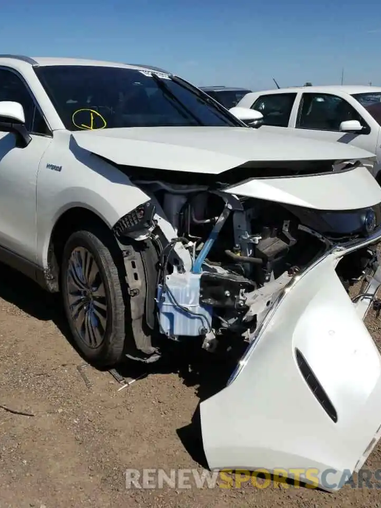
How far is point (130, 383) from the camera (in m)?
3.41
